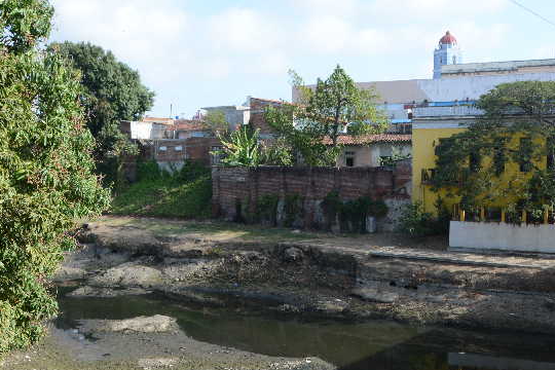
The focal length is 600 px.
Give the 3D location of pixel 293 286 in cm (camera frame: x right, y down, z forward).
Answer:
(62, 394, 2324)

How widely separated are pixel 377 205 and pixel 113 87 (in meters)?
18.1

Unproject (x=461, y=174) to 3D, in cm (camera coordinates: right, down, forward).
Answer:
(688, -40, 2224)

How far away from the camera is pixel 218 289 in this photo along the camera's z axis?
23.9 meters

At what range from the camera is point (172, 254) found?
27184 millimetres

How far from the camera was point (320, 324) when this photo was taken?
19.5 meters

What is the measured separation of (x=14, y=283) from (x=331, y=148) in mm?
24296

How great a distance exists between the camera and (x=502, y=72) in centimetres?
3398

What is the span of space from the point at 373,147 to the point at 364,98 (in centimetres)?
418

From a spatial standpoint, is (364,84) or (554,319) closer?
(554,319)

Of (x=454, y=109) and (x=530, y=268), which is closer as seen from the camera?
(x=530, y=268)

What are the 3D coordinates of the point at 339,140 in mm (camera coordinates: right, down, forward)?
(3436, -2457, 33156)

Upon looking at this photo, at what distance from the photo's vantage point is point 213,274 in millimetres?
25086

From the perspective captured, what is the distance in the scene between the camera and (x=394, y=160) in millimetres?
29806

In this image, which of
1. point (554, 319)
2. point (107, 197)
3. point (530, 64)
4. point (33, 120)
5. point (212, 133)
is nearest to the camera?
point (33, 120)

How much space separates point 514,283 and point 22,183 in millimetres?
16201

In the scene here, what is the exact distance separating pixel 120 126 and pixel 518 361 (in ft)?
98.5

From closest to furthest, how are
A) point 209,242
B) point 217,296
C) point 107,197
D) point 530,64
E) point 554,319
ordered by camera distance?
point 107,197 → point 554,319 → point 217,296 → point 209,242 → point 530,64

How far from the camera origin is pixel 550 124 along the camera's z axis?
21.8m

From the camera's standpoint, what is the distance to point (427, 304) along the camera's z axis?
65.7ft

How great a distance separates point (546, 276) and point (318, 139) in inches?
562

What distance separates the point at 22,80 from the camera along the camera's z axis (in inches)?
316

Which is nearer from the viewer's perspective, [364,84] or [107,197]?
[107,197]
